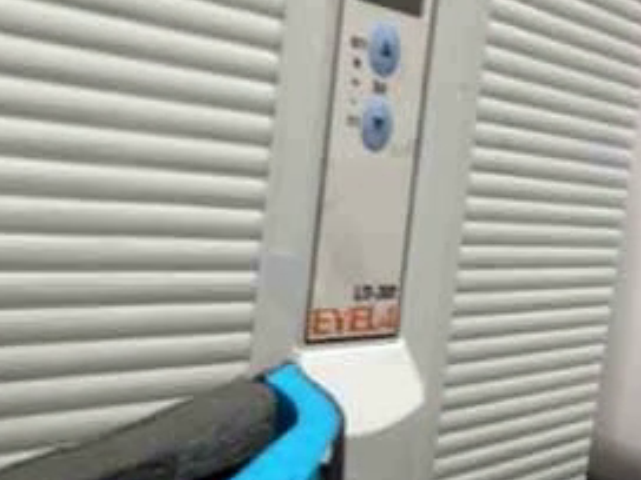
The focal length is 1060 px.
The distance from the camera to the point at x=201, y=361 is 237 mm.
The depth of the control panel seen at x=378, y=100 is 278 mm.
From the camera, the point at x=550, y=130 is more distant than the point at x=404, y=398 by 50 mm.
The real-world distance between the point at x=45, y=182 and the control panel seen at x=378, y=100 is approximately 105 mm.
